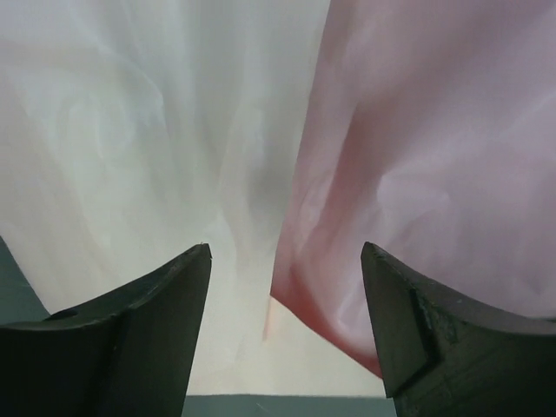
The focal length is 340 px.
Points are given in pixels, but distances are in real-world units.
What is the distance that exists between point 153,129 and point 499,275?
293 millimetres

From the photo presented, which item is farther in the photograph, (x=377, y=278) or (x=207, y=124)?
(x=207, y=124)

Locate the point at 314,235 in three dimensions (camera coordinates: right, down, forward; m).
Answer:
(0.025, 0.020, 0.257)

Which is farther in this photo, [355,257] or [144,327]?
[355,257]

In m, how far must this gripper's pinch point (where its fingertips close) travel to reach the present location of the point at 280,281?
0.124

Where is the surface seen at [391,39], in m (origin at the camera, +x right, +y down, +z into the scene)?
(0.070, -0.109, 0.216)

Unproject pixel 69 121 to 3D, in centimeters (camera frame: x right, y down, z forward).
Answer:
(-13.8, -5.7, 21.8)

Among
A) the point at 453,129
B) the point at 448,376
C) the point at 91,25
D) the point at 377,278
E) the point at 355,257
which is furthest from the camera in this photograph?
the point at 355,257

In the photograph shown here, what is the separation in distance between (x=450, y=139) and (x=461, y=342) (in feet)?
0.694

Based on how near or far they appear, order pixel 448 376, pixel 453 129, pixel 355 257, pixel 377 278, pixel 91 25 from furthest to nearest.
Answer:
pixel 355 257 → pixel 453 129 → pixel 91 25 → pixel 377 278 → pixel 448 376

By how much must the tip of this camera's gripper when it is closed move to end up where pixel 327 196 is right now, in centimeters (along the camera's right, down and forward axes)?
(3.2, -2.8, 9.9)

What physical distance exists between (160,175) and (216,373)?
17.8 centimetres

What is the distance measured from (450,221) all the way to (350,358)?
145 millimetres

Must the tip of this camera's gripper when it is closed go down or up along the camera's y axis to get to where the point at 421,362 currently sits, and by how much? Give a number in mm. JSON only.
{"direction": "down", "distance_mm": 18}

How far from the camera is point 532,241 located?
10.68 inches

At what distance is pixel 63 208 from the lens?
0.771 ft

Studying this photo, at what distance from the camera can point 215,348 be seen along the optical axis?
28.3 cm

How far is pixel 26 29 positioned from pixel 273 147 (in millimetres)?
163

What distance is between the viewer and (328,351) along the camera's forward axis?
0.292 metres

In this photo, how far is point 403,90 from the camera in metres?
0.228

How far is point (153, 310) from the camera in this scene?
0.281ft

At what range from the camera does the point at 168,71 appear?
214 mm

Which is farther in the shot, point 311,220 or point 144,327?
point 311,220

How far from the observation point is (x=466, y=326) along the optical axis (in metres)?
0.064

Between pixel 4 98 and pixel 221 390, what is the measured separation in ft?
0.897

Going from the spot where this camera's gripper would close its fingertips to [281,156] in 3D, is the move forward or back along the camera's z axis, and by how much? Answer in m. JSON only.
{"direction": "forward", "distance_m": 0.087}

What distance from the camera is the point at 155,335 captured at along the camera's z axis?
88 millimetres
